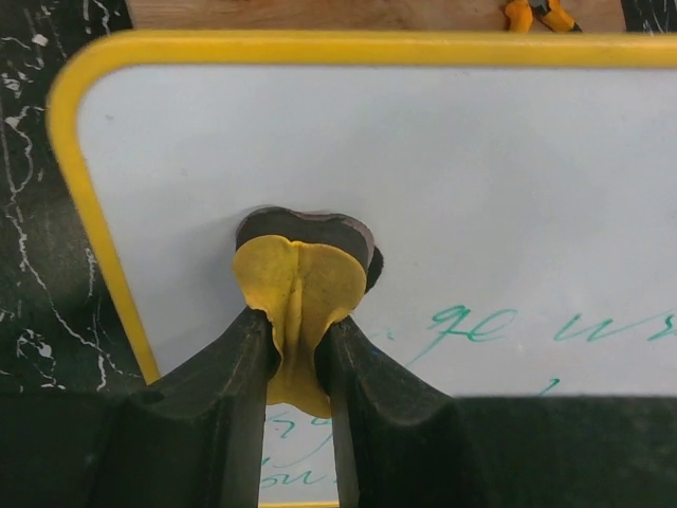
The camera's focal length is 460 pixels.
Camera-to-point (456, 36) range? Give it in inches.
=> 4.1in
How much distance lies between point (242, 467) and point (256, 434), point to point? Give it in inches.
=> 1.0in
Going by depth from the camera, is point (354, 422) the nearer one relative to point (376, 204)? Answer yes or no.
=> yes
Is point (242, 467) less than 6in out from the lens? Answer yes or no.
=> yes
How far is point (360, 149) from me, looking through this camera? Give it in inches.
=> 4.6in
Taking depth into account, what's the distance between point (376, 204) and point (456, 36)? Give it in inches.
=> 1.8in
